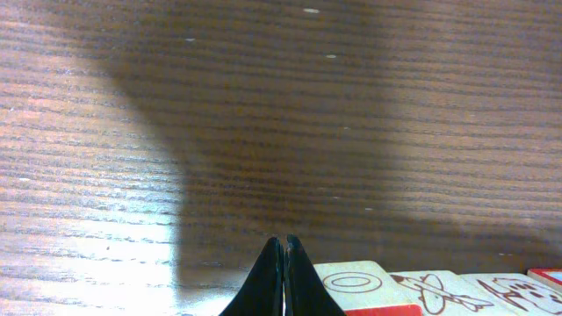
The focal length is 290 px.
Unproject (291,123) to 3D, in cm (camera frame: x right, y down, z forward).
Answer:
(0.5, -1.2, 10.4)

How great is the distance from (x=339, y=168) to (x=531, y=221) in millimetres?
83

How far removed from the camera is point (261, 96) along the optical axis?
10.3 cm

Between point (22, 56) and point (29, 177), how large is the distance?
4.1 centimetres

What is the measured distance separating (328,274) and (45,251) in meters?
0.10

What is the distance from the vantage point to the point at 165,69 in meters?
0.10

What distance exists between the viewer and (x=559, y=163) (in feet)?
0.37

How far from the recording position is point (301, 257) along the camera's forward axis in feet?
0.25

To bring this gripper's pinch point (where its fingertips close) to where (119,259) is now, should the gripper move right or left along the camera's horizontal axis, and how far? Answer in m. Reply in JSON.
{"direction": "left", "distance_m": 0.057}

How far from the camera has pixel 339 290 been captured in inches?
3.51

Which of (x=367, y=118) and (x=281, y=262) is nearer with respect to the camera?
(x=281, y=262)

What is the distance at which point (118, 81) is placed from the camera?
9.8 cm

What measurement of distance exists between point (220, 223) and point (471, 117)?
10.4 centimetres

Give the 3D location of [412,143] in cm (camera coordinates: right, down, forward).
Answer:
(5.1, -0.5, 10.8)

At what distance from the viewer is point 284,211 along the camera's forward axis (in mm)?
106

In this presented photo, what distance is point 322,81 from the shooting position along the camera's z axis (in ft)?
0.34

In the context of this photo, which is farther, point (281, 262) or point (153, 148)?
point (153, 148)

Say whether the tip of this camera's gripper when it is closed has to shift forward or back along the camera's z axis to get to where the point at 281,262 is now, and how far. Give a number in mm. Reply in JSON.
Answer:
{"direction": "back", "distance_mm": 18}

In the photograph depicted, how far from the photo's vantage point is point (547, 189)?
114 mm

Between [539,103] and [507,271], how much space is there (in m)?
0.07

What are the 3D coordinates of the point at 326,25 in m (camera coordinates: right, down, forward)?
(0.017, -0.048, 0.103)

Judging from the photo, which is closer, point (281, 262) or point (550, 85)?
point (281, 262)

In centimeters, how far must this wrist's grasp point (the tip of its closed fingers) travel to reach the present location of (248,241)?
1.5

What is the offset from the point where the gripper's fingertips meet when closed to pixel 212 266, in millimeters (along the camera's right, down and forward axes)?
(-24, 5, 10)

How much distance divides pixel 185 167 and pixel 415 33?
99 millimetres
